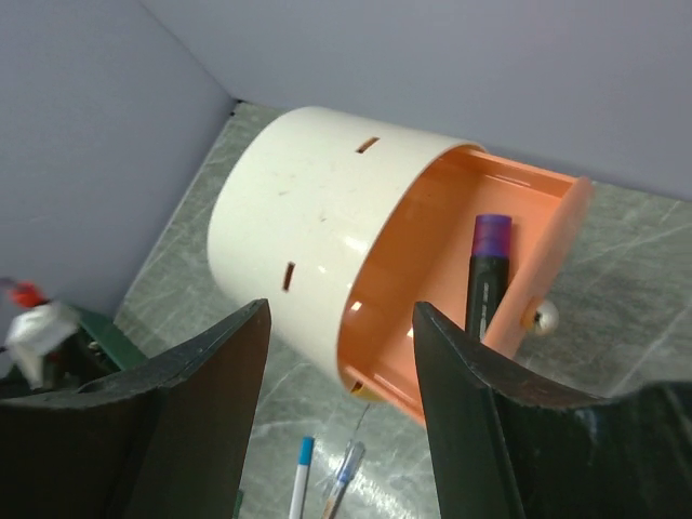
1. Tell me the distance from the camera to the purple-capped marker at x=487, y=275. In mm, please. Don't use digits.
two hundred ninety-seven millimetres
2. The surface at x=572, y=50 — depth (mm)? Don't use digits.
three hundred thirty-seven millimetres
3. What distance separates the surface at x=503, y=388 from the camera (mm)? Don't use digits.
seventy-three millimetres
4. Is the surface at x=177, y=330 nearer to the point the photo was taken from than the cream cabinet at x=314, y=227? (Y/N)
N
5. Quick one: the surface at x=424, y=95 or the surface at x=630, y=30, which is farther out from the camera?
the surface at x=424, y=95
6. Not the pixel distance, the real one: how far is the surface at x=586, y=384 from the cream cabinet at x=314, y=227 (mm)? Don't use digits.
three hundred fourteen millimetres
